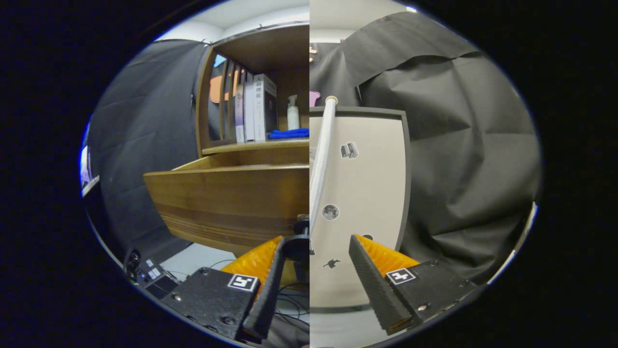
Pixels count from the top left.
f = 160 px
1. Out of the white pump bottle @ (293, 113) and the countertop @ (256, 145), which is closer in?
For the white pump bottle @ (293, 113) versus the countertop @ (256, 145), closer to the camera is the countertop.
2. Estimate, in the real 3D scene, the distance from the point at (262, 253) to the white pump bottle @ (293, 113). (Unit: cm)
Between the point at (262, 253) and the white pump bottle @ (293, 113), the distance is 55.9 centimetres.
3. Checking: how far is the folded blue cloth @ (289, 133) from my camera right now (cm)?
Relative to the camera, the folded blue cloth @ (289, 133) sits at a depth of 47.8 centimetres.
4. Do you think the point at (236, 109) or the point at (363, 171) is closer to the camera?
Comparing how far the point at (236, 109) and the point at (363, 171) are from the camera, the nearer is the point at (363, 171).
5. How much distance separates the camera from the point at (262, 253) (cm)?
In camera coordinates, the point at (262, 253) has a depth of 10.0 centimetres.
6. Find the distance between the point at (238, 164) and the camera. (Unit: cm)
The range from the camera to the point at (238, 164) is 40.5 centimetres.
